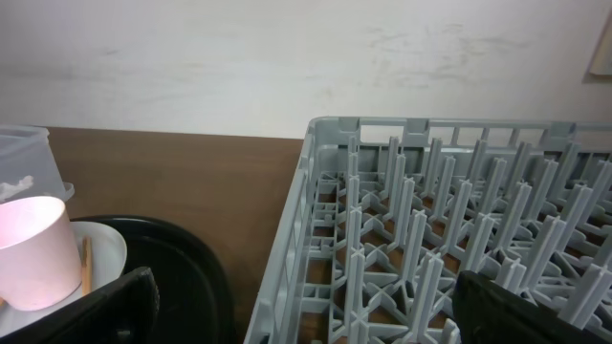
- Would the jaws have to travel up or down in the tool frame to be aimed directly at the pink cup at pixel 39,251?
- Down
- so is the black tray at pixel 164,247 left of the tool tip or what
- Yep
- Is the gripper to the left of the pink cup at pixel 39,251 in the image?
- Nope
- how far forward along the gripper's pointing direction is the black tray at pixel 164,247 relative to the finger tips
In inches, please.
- 8.5in
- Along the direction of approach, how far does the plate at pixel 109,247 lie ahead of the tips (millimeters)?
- 205mm
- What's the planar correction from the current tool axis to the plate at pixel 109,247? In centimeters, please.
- Left by 21.9cm, then down by 15.1cm
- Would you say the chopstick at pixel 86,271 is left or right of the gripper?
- Left
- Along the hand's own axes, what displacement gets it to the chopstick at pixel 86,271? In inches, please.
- Left by 8.5in, then down by 5.8in, then forward by 6.4in
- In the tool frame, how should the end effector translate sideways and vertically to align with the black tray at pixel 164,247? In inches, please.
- Left by 6.4in, then down by 6.3in
